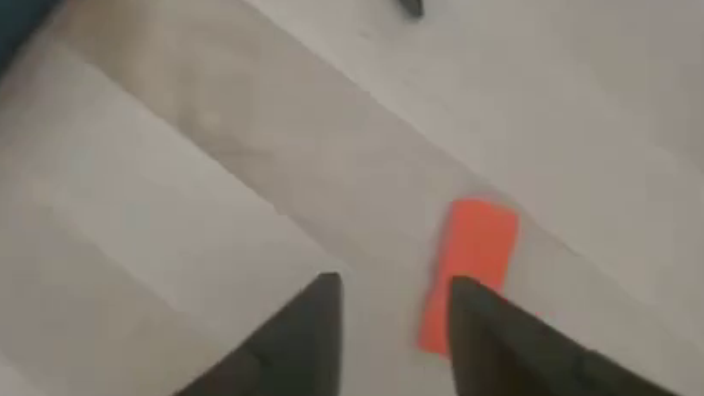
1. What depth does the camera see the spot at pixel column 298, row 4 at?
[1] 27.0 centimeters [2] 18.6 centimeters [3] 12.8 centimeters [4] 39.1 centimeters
2
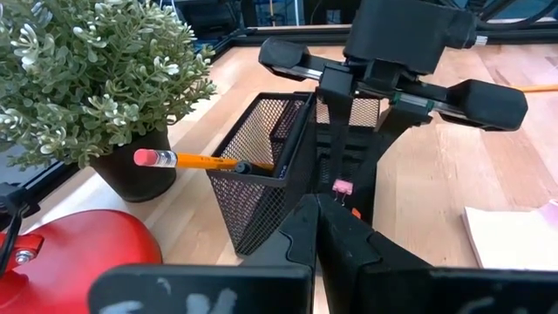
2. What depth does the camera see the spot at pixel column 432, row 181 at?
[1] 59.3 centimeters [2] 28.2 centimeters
2
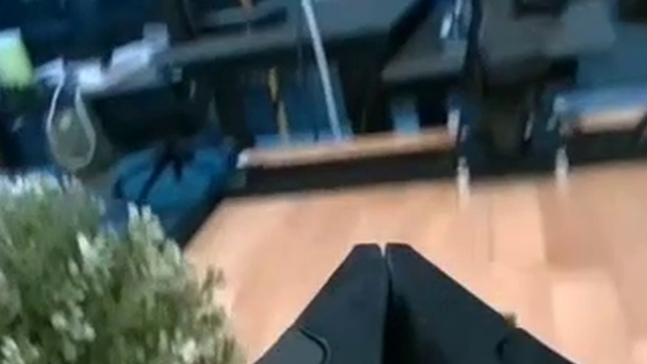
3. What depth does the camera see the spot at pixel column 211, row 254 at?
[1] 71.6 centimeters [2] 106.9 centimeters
1
